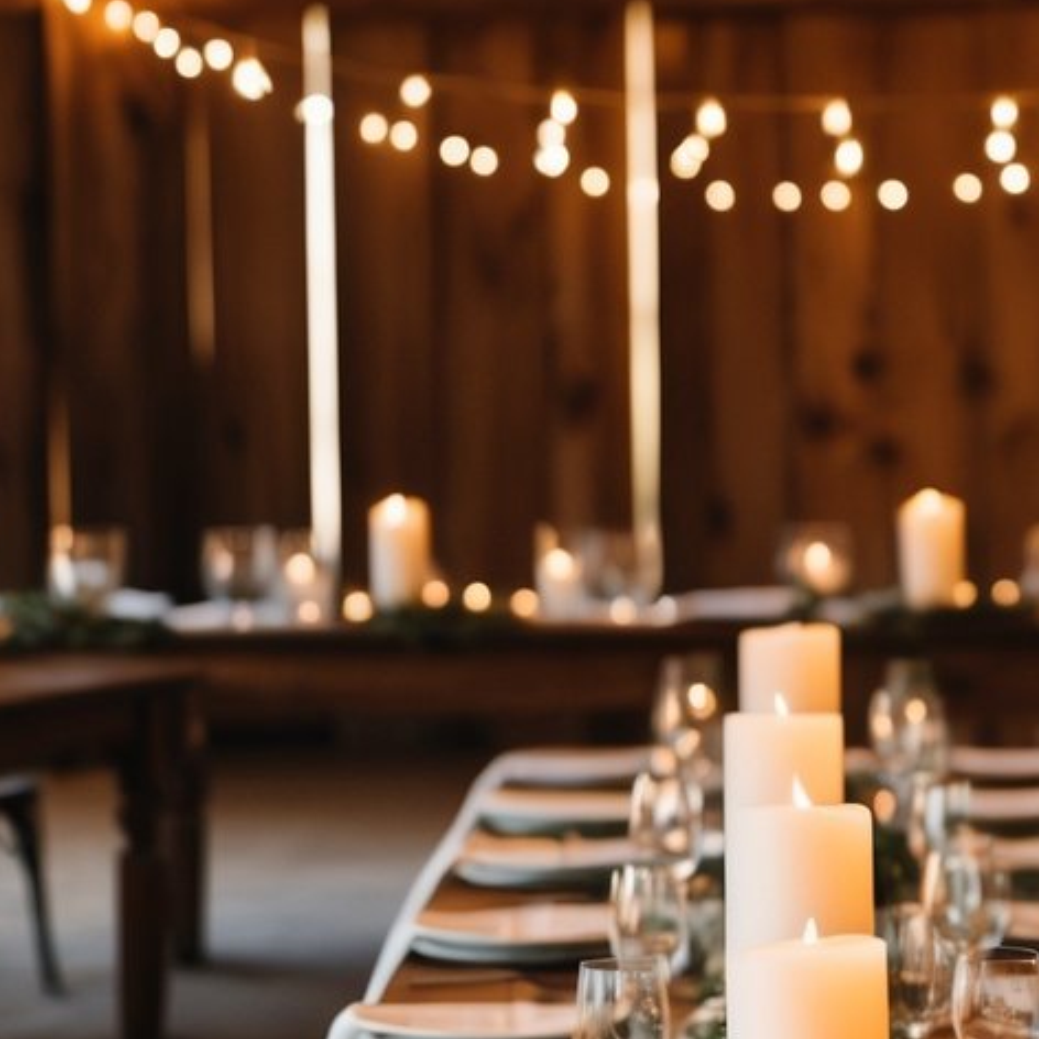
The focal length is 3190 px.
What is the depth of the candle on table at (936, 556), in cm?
634.4
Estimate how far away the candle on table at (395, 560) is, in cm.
644.9
